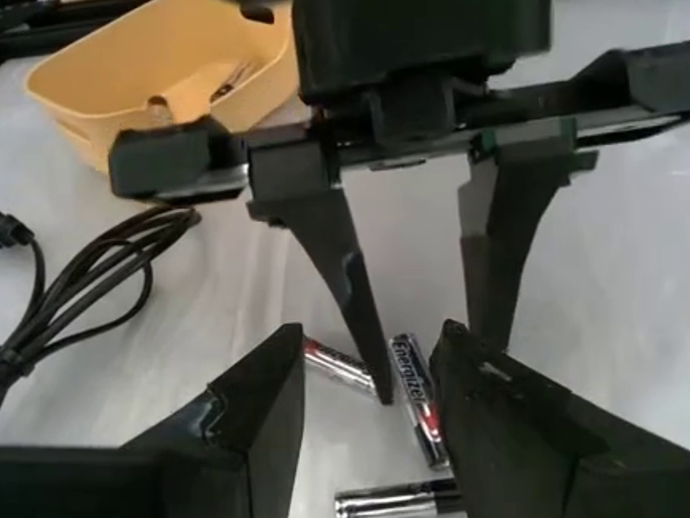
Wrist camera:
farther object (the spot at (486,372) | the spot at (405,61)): The spot at (405,61)
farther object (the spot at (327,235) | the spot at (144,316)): The spot at (144,316)
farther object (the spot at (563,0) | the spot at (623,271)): The spot at (563,0)
